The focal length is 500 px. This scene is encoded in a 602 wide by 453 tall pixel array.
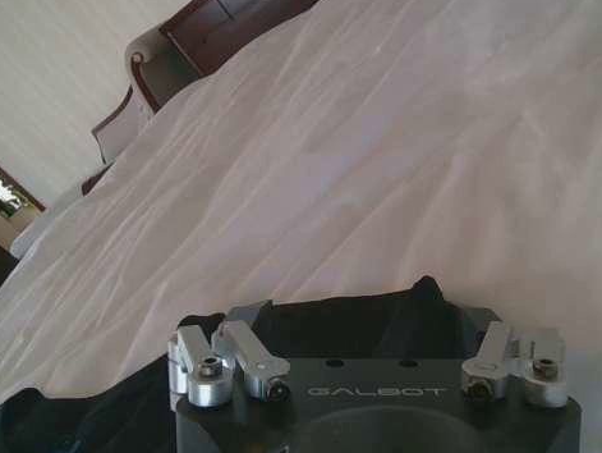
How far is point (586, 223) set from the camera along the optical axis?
18.8cm

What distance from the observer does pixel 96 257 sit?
2.127 ft

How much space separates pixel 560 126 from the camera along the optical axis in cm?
24.1

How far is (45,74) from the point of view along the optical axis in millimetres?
3604

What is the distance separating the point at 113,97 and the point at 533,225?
3844 mm

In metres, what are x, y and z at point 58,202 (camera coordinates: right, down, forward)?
(-1.794, -0.180, 3.821)

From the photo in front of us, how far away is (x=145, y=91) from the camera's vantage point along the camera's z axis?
9.299ft

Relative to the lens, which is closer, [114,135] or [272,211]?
[272,211]

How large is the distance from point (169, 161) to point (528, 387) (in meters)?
0.749

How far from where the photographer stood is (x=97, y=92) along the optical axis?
364.2 centimetres

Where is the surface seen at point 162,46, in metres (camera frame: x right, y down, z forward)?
(-0.791, -1.036, 2.882)

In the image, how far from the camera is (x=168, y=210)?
56.1 centimetres

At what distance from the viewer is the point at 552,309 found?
0.580 feet

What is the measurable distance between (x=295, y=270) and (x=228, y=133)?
430 millimetres

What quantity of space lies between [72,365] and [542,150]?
0.366 metres

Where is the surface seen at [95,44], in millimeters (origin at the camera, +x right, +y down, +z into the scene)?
(-1401, -1247, 3441)

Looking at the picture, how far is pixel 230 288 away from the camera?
347 millimetres

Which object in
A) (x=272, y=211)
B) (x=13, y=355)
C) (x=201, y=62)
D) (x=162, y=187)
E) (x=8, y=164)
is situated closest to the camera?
(x=272, y=211)

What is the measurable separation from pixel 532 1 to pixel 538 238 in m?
0.263

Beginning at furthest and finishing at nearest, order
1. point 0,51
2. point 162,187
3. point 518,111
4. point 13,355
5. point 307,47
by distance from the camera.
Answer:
1. point 0,51
2. point 307,47
3. point 162,187
4. point 13,355
5. point 518,111

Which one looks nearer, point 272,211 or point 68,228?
point 272,211

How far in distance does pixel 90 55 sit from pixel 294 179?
3.590m

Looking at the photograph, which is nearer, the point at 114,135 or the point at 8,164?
the point at 114,135
